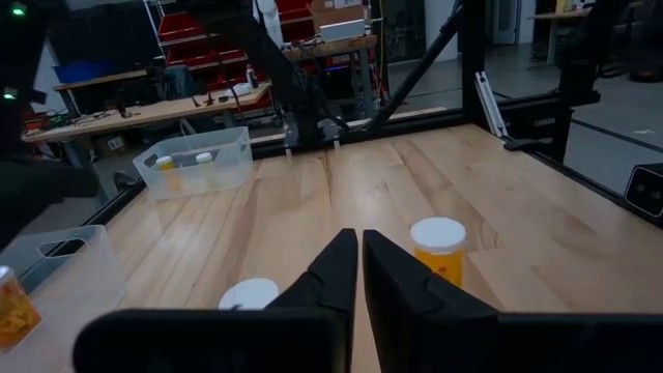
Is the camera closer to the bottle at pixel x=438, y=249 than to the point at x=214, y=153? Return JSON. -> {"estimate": true}
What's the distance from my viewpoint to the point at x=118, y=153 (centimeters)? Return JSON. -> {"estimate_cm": 357.3}
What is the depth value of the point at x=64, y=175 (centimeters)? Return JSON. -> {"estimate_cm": 23.2}
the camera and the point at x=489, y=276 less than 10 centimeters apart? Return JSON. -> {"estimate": false}
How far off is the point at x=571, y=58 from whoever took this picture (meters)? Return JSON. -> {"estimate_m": 0.711}
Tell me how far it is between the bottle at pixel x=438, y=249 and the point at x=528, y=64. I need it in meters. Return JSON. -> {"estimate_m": 4.584}
